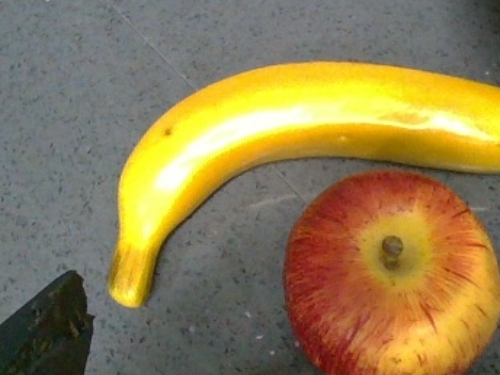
> If the camera swivels sideways, in which direction, left or right, does the red apple get centred before it is lost?
right
> From the viewpoint of someone looking out from the camera, is the red apple on their right or left?
right
